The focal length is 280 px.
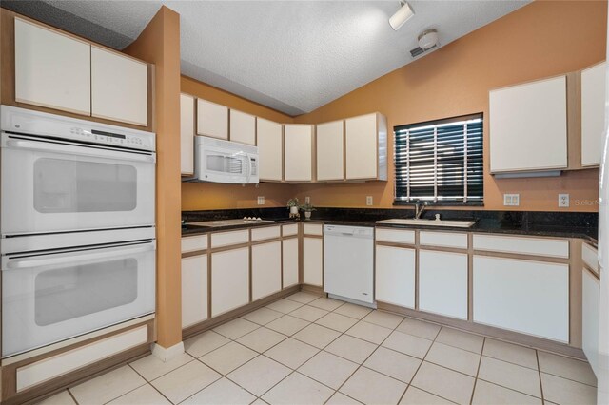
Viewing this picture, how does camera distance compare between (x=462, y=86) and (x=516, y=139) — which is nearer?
(x=516, y=139)

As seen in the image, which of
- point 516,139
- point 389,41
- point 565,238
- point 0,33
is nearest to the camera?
point 0,33

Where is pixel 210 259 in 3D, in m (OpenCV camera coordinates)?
(-0.84, 0.51, 2.53)

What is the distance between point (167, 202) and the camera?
6.90ft

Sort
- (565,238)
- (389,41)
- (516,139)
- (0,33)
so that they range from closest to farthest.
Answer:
(0,33), (565,238), (516,139), (389,41)

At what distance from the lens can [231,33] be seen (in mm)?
2541

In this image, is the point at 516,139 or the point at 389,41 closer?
the point at 516,139

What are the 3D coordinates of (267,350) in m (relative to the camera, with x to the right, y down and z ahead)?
(-0.29, 1.17, 2.22)

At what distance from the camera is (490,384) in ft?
5.90

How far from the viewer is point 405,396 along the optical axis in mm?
1688

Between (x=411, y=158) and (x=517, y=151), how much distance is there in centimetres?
110

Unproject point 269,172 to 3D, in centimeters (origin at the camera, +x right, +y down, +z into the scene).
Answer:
(-44, -38, 359)

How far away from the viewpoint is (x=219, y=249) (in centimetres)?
260

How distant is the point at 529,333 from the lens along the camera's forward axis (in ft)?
7.22

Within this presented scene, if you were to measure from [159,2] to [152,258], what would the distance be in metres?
1.89

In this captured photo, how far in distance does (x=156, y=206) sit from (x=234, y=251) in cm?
87

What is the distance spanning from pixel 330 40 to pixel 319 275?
259 centimetres

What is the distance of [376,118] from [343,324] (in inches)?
90.8

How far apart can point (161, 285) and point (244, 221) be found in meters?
1.32

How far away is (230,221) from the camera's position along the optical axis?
3.24 metres

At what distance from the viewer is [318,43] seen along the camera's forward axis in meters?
2.87

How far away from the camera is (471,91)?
9.80 feet
